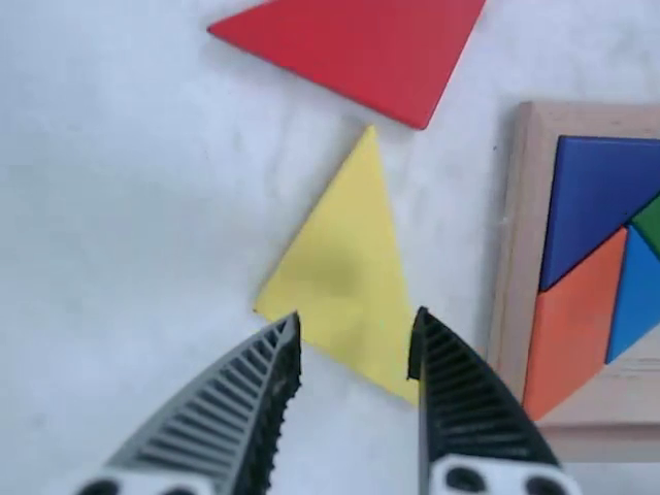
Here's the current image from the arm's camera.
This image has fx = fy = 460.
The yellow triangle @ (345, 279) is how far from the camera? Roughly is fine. 0.16 metres
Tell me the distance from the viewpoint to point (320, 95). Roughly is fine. 0.15 metres
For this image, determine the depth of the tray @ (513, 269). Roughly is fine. 0.15 metres
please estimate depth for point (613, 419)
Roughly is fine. 0.17 metres
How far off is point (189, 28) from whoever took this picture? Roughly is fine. 0.14 metres
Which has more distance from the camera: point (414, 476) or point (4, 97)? point (414, 476)
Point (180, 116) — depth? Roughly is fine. 0.15 metres
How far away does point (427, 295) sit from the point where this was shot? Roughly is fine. 0.16 metres
